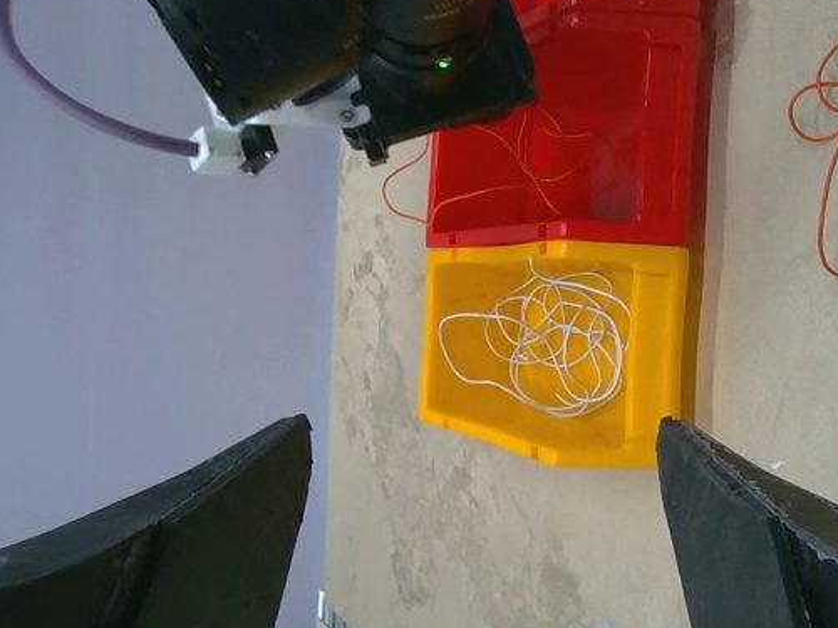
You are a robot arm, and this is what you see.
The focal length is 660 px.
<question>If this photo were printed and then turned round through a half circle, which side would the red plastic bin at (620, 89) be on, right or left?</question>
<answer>left</answer>
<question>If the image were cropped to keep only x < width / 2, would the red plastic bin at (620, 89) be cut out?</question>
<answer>yes</answer>
